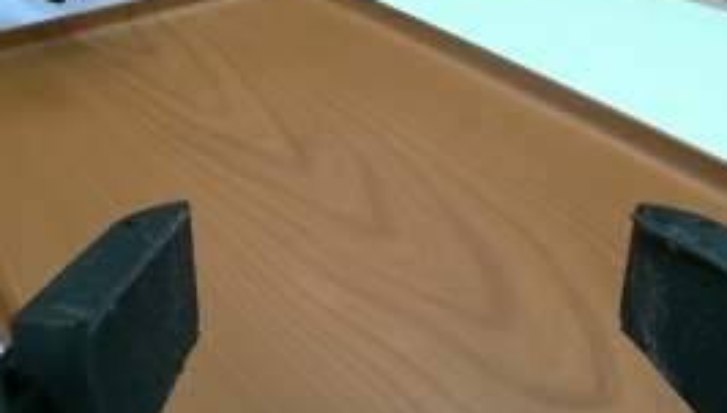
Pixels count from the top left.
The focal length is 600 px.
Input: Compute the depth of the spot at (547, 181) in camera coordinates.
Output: ~26cm.
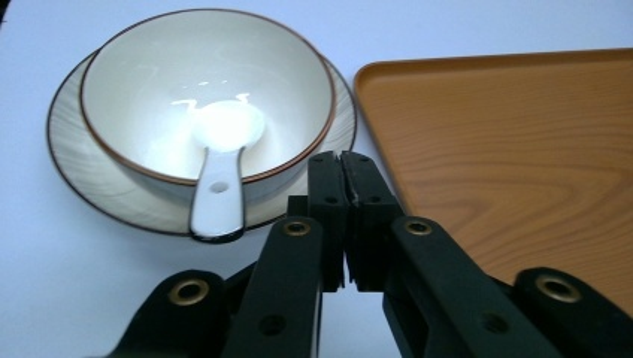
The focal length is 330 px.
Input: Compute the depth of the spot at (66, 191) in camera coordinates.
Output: ~18cm.
